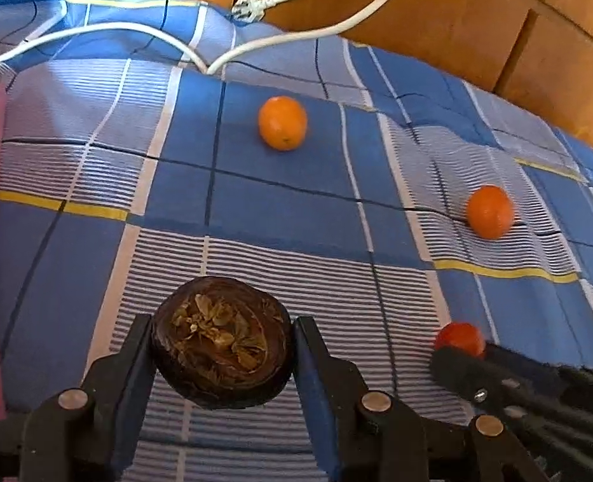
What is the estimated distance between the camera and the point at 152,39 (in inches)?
12.79

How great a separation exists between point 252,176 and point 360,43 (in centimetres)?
29.3

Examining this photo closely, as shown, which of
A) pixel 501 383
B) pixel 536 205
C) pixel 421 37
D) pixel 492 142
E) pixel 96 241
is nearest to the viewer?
pixel 501 383

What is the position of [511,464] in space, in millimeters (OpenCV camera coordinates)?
(46, 45, 62)

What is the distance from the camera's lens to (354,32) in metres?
0.421

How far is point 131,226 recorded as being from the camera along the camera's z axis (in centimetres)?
18.3

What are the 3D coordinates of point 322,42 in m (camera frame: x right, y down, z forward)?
(0.035, -0.209, 0.378)

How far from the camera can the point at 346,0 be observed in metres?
0.391

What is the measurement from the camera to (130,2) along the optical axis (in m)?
0.342

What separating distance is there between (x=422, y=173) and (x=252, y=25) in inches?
9.71

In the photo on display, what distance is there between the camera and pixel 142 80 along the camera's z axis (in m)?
0.256

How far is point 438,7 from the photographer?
40.1 cm

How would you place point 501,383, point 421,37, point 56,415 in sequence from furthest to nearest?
point 421,37 → point 501,383 → point 56,415

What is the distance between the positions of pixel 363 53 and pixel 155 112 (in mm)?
270

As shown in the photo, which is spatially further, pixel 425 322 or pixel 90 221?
pixel 425 322

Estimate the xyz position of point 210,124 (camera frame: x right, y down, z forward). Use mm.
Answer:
(-58, -80, 256)

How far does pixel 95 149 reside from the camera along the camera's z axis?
0.676 ft

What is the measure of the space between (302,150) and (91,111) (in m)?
0.148

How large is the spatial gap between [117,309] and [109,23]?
0.314 m

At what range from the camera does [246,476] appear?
0.126 meters

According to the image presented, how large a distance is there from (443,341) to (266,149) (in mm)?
163

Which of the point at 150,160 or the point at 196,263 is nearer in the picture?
the point at 196,263

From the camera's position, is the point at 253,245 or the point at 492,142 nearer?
the point at 253,245
